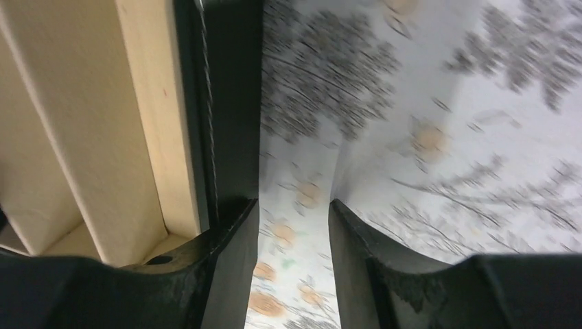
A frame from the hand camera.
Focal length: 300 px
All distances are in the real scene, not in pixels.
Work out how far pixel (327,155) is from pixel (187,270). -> roughly 8.8 centimetres
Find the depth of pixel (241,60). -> roughly 10.7 centimetres
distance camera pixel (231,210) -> roughly 13.4 centimetres
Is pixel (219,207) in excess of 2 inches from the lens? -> yep
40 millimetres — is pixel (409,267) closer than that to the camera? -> nope
